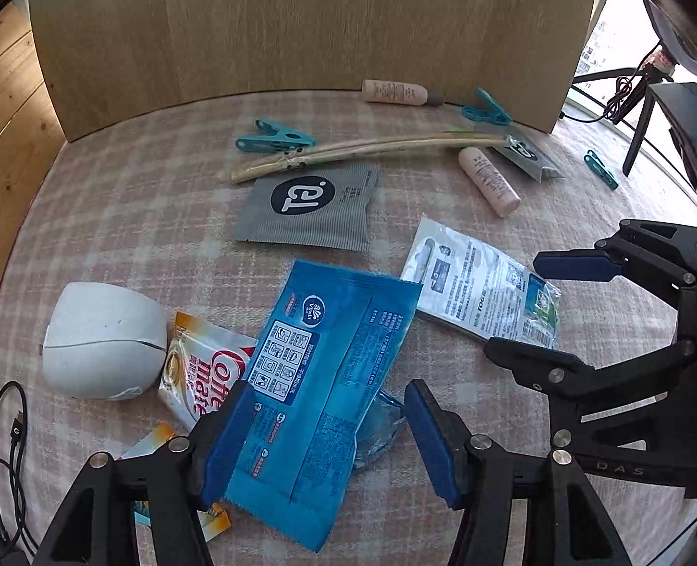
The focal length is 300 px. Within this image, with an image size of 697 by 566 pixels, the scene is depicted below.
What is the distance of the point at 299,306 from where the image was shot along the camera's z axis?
0.140 meters

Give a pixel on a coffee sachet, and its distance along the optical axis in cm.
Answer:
[200,370], 12.3 cm

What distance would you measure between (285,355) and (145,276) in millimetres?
99

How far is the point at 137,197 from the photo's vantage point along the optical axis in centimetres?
16.7

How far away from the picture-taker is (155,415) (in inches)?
4.53

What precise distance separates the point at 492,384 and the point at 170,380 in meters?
0.160

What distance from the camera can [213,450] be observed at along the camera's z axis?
68 mm

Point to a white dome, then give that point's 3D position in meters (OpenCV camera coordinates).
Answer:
(99, 341), at (-0.094, 0.020, 0.081)

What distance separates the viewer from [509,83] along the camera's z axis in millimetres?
204

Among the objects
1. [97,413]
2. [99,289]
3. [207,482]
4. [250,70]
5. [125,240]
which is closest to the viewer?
[207,482]

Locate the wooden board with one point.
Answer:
[311, 34]

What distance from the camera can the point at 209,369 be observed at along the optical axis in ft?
0.405

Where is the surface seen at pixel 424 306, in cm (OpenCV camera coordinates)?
(3.8, 1.1, 14.4)

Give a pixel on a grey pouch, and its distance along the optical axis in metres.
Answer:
(306, 207), 0.160 metres

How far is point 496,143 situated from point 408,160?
7.5cm

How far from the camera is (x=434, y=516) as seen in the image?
0.108 meters

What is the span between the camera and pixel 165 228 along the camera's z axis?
0.516 feet

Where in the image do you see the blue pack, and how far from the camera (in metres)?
[315,379], 0.118 metres

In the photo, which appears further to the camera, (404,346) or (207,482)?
(404,346)

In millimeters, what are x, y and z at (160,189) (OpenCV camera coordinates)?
(-130, -68, 169)

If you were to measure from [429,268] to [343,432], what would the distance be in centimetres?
9.4

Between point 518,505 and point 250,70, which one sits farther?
point 250,70
